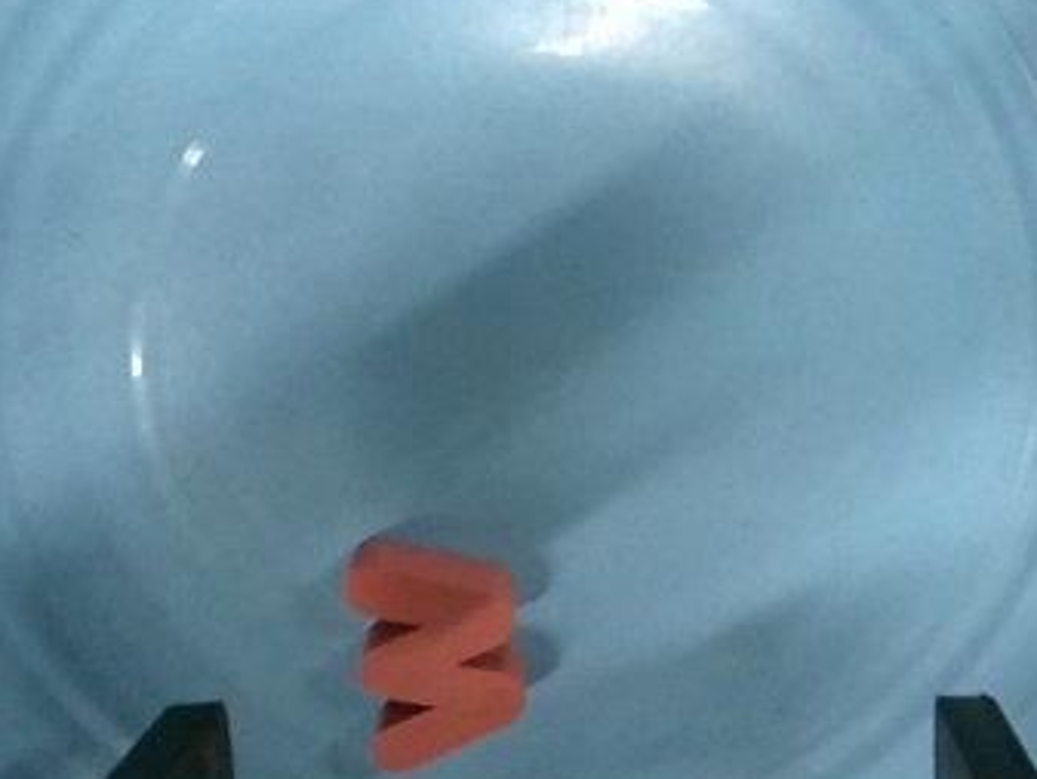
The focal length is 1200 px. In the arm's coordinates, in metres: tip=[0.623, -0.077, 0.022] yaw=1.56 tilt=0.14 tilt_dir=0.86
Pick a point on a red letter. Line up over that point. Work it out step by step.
Red letter: at (438, 654)
Spot straight below the gripper: (578, 636)
Gap right in the image ≈ -0.022 m
Gap up in the image ≈ 0.002 m
Image right, in the arm's axes = (cos(yaw), sin(yaw)) = (cos(1.56), sin(1.56)) = (0.011, 1.000)
Image up, in the arm's axes = (-sin(yaw), cos(yaw)) = (-1.000, 0.011)
Move = gap right · image right + gap up · image up = -0.022 · (0.011, 1.000) + 0.002 · (-1.000, 0.011) = (-0.002, -0.022) m
Goal = tip + move = (0.623, -0.077) + (-0.002, -0.022) = (0.621, -0.099) m
Distance to move = √((-0.002)² + (-0.022)²) = 0.022 m
Lined up already (within 0.02 m)? 0.022 ≥ 0.02, so no
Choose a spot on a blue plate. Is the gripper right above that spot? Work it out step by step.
Blue plate: at (598, 90)
Spot straight below the gripper: (578, 636)
Gap right in the image ≈ 0.004 m
Gap up in the image ≈ 0.084 m
Image right, in the arm's axes = (cos(yaw), sin(yaw)) = (cos(1.56), sin(1.56)) = (0.011, 1.000)
Image up, in the arm's axes = (-sin(yaw), cos(yaw)) = (-1.000, 0.011)
Move = gap right · image right + gap up · image up = 0.004 · (0.011, 1.000) + 0.084 · (-1.000, 0.011) = (-0.084, 0.005) m
Goal = tip + move = (0.623, -0.077) + (-0.084, 0.005) = (0.539, -0.072) m
Distance to move = √((-0.084)² + 0.005²) = 0.084 m
Lined up (within 0.02 m)? 0.084 ≥ 0.02, so no
